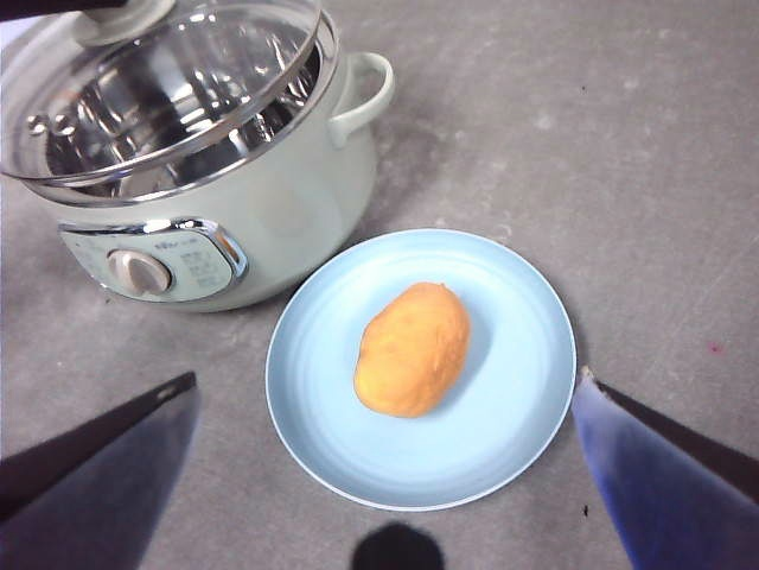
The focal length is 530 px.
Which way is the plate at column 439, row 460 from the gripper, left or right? Looks like right.
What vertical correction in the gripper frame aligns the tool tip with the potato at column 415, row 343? Go 7.3 cm down.
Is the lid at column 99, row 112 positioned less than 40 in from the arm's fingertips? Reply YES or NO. YES.
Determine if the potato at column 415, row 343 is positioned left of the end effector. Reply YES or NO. NO.
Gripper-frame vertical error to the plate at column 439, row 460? It's 14.5 cm down.
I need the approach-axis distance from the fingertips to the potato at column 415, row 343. That'd be 16.1 cm.
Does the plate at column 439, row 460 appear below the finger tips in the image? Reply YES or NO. YES.
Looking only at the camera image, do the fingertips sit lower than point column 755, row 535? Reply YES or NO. NO.
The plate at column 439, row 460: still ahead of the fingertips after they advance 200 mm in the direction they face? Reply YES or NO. NO.
